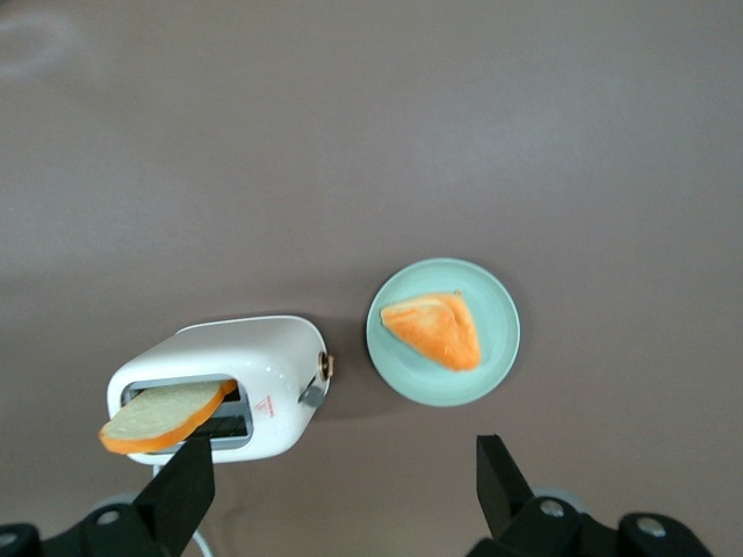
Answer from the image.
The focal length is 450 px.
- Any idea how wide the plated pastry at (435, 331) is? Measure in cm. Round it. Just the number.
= 9
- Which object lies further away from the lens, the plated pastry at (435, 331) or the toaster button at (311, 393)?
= plated pastry
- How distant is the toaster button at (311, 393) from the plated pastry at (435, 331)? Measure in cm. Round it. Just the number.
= 17
